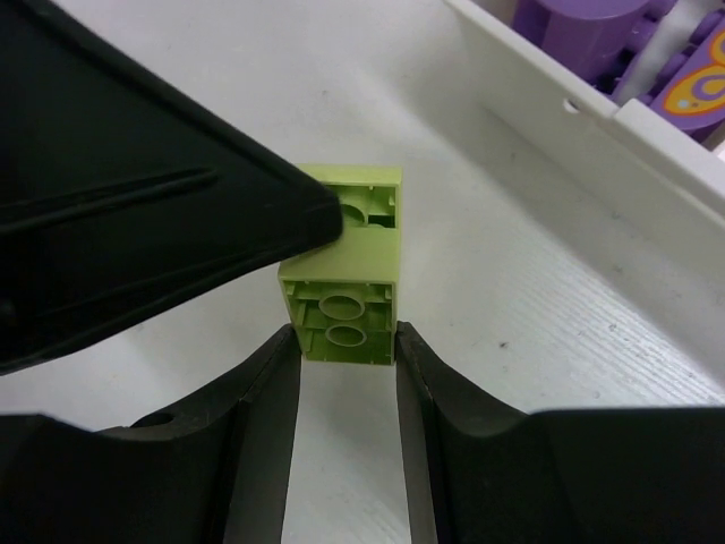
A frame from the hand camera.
### Which would the camera see as farther away: the surface at column 523, row 54 or the surface at column 146, row 192?
the surface at column 523, row 54

### The surface at column 555, row 192 — depth?
0.169 meters

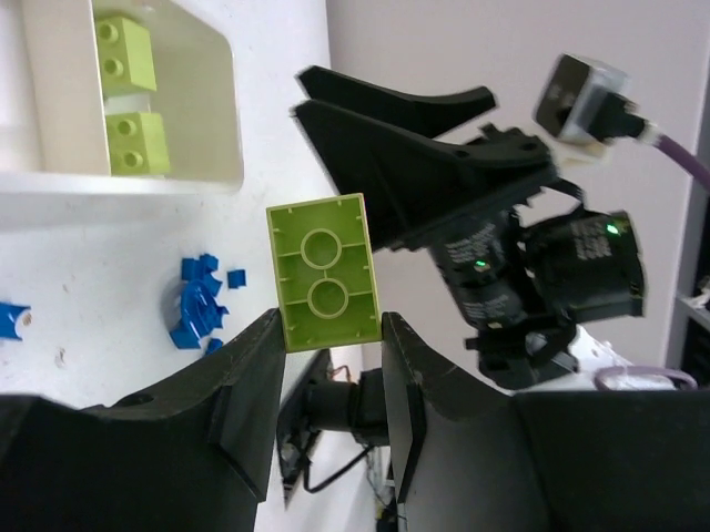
### Which would the camera see as farther away: the surface at column 453, row 37 or the surface at column 404, row 395?
the surface at column 453, row 37

### The surface at column 592, row 121 — depth?
0.231 meters

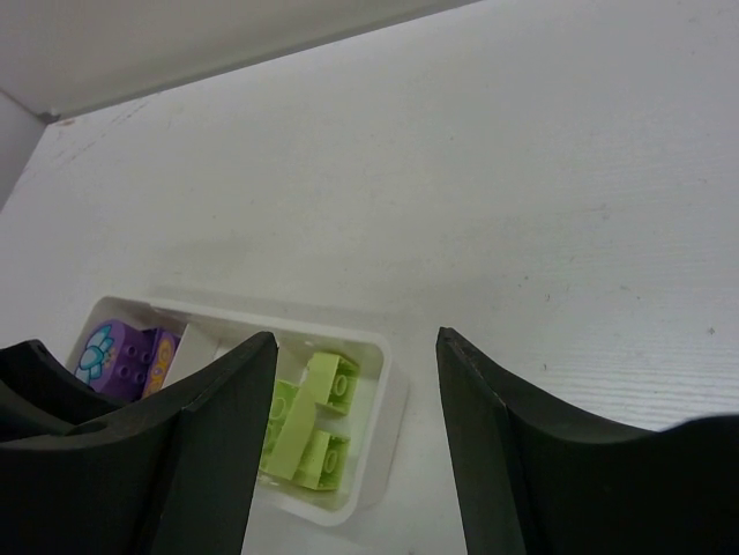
### Which would the camera see as farther away: the surface at column 82, row 117 or the surface at column 295, row 371?
the surface at column 82, row 117

### The surface at column 113, row 372 — depth?
0.330 meters

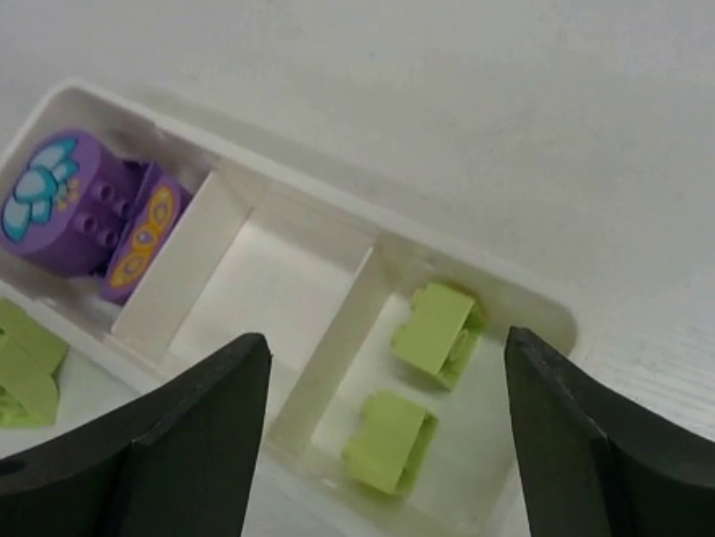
### Which would the camera see as farther away: the surface at column 82, row 83 or the surface at column 150, row 371?
the surface at column 82, row 83

### The surface at column 267, row 454 — depth?
0.213 meters

